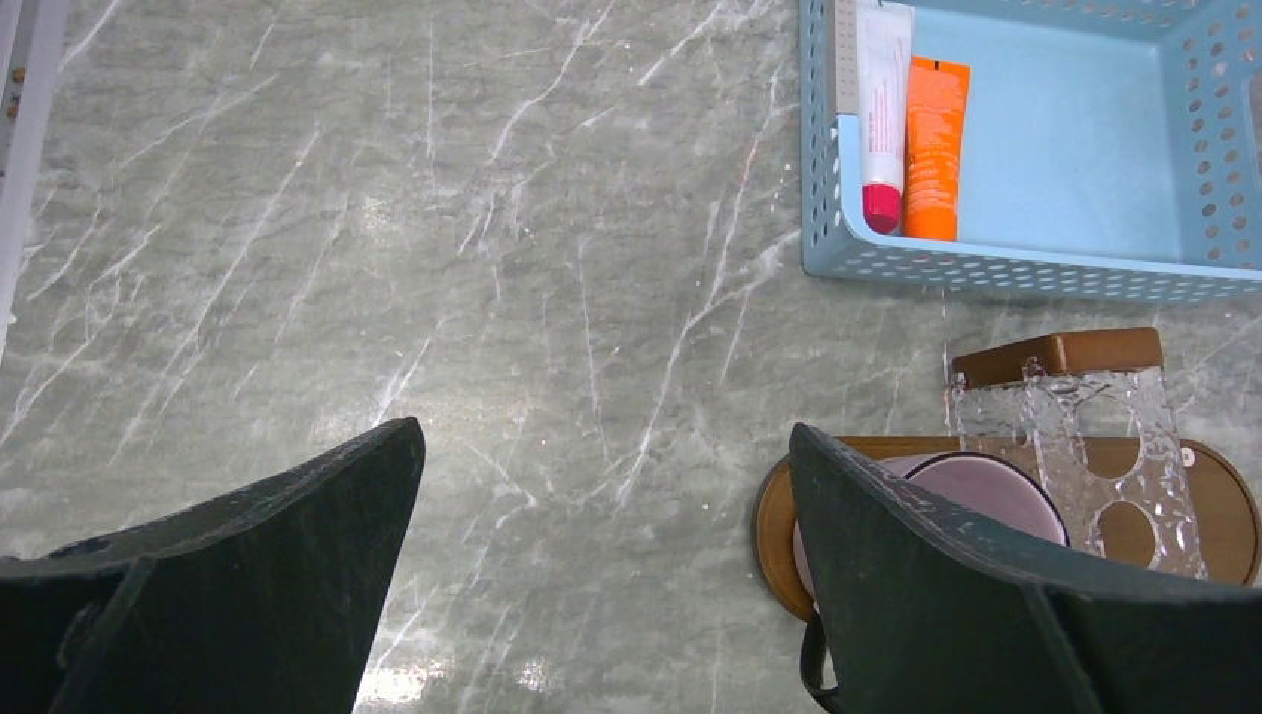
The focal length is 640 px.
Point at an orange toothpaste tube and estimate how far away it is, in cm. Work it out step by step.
Location: (939, 78)
Opposite edges: (907, 146), (960, 151)
Size in the image = sqrt((960 - 907)^2 + (151 - 146)^2) = 53 px
Real size: about 3.1 cm
Distance = focal length * real size / size in the image = 640 * 3.1 / 53 = 37.4 cm
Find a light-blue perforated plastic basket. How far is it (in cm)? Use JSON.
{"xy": [1110, 185], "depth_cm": 42.5}
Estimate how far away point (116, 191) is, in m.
0.330
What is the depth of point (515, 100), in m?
0.372
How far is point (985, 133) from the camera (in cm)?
41.6
